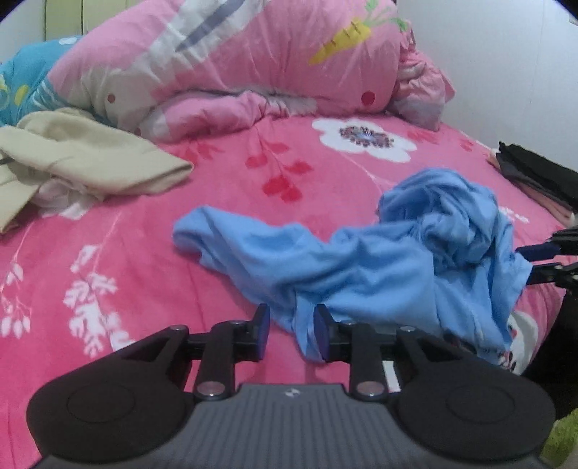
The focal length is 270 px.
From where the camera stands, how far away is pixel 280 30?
0.457 meters

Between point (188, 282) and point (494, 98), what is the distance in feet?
5.696

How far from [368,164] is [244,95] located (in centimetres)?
31.5

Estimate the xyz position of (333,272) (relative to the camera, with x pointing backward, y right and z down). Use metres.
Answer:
(-0.169, 0.025, 0.017)

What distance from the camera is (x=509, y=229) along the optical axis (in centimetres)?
19.0

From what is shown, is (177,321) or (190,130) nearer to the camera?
(177,321)

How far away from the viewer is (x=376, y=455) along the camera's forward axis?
0.038 metres

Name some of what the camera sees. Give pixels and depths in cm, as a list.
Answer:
- pink floral bedsheet (119, 231): 28.1 cm
- blue garment (361, 267): 16.8 cm
- pink quilt (253, 61): 48.8 cm

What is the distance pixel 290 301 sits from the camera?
182mm

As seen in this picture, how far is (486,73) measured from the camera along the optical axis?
1.026m

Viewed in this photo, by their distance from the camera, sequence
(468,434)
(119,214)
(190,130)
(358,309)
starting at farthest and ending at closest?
(190,130) > (119,214) > (358,309) > (468,434)

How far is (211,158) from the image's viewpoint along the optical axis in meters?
0.440

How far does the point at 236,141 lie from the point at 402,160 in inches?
12.82

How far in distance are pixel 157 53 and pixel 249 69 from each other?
21.1cm

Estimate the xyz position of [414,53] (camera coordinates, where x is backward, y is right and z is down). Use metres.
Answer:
(-0.594, 0.366, -0.576)

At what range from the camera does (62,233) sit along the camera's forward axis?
10.61 inches

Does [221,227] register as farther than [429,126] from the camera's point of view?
No

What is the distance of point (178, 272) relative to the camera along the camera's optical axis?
237 mm
